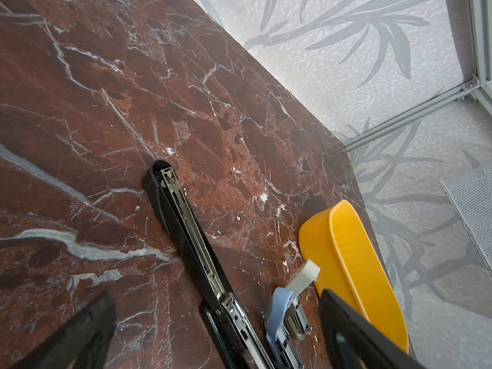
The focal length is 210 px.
toward the long black stapler @ (193, 236), the camera-relative depth direction for the yellow tray @ (370, 271): closer
The long black stapler @ (193, 236) is the target; the vertical direction the small blue stapler @ (279, 307) needs to travel in the image is up.
To avoid the small blue stapler @ (279, 307), the gripper should sidestep left.
toward the yellow tray @ (370, 271), the camera-relative depth direction for the small blue stapler @ (279, 307): farther
The horizontal direction the long black stapler @ (193, 236) must move in the image to reach the yellow tray @ (370, 271) is right.
